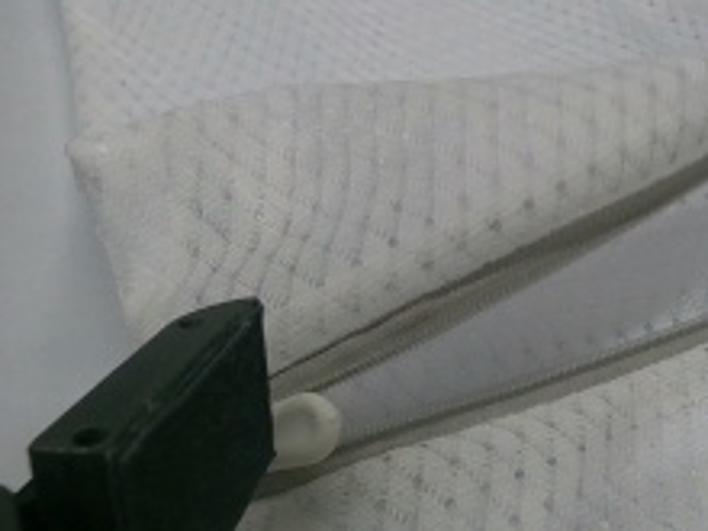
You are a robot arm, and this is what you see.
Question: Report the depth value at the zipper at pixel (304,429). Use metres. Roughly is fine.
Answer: Around 0.11 metres.

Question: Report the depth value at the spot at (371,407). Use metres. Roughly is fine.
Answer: Around 0.12 metres.

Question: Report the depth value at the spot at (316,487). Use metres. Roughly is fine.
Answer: Around 0.12 metres.

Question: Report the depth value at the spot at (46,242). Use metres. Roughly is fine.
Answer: Around 0.17 metres.

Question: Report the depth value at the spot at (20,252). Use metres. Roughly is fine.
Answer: Around 0.17 metres.

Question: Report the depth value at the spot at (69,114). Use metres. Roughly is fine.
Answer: Around 0.21 metres.

